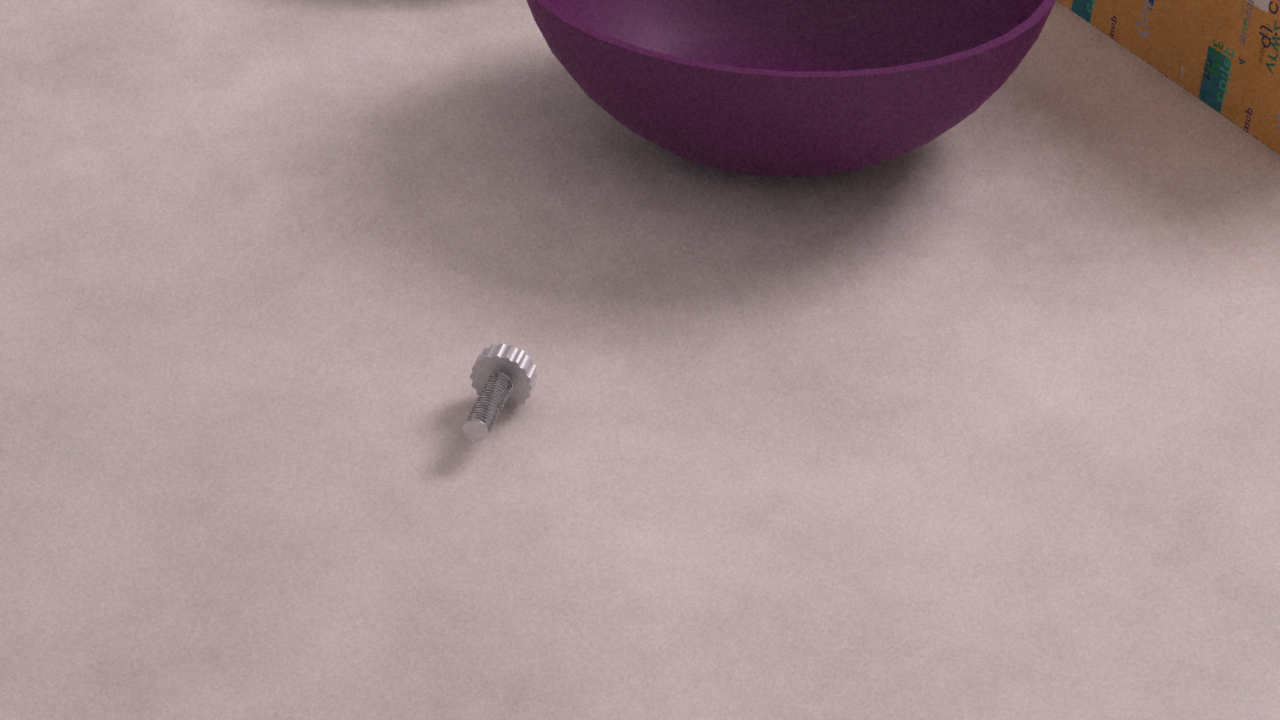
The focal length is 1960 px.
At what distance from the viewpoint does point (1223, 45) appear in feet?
1.838

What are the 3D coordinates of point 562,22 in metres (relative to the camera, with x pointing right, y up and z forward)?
(-0.020, 0.086, 0.497)

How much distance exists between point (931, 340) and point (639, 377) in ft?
0.236

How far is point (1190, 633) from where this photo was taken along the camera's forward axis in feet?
1.264

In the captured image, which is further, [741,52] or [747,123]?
[741,52]

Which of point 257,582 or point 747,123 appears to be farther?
point 747,123

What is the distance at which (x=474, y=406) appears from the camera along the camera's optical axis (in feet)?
1.408

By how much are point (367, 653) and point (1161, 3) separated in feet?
1.097

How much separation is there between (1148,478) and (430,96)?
0.808 feet

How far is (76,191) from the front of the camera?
0.521 m

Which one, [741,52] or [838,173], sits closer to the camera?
[838,173]

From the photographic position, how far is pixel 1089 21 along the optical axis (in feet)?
2.028

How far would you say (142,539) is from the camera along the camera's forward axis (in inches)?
15.89

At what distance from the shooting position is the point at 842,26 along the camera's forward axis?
1.933 ft

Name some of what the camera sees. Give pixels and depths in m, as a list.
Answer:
- bolt (498, 386): 0.434 m

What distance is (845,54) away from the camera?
585 millimetres

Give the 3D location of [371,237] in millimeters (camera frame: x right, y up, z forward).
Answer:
(-69, 32, 504)

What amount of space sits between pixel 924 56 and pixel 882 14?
2.3 cm
